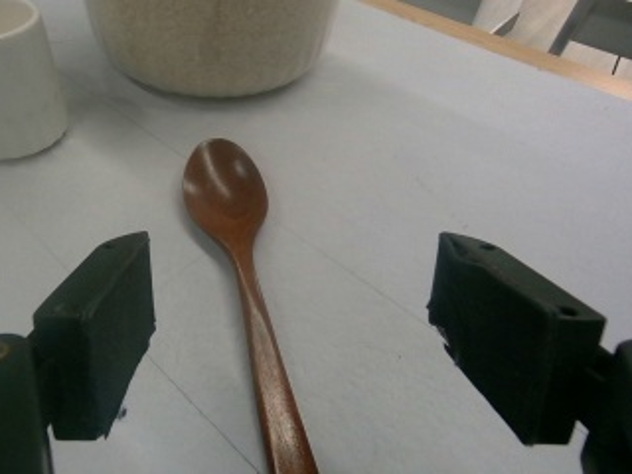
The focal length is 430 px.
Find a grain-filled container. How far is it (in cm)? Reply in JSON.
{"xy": [210, 48], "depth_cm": 24.7}
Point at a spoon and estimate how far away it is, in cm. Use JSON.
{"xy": [224, 190], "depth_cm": 20.6}
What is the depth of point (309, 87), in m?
0.314
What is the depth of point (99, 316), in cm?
7.1
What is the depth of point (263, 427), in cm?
15.1
